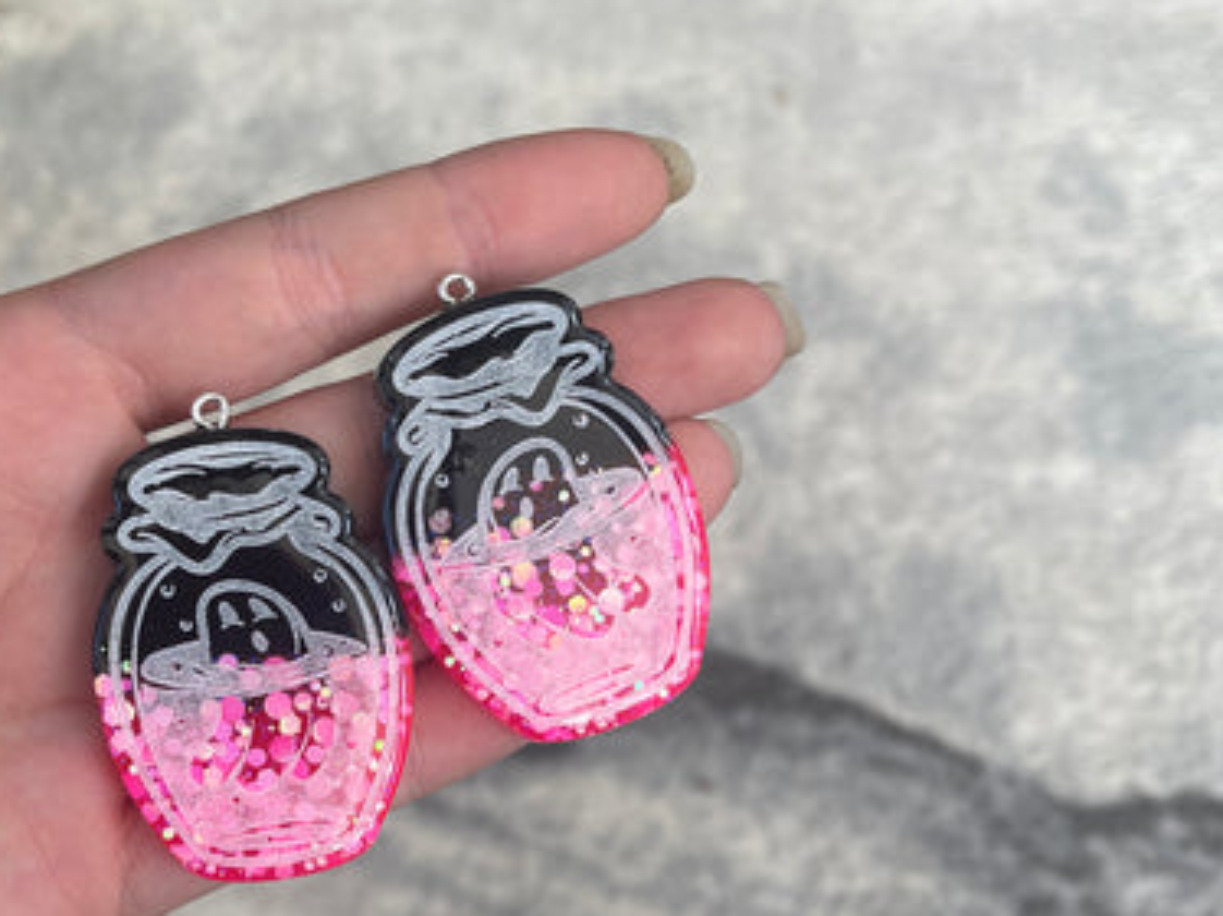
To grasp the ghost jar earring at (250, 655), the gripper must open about 0.033 m.
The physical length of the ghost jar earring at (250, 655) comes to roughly 0.052 m.
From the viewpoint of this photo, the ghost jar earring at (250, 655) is 0.339 m away.
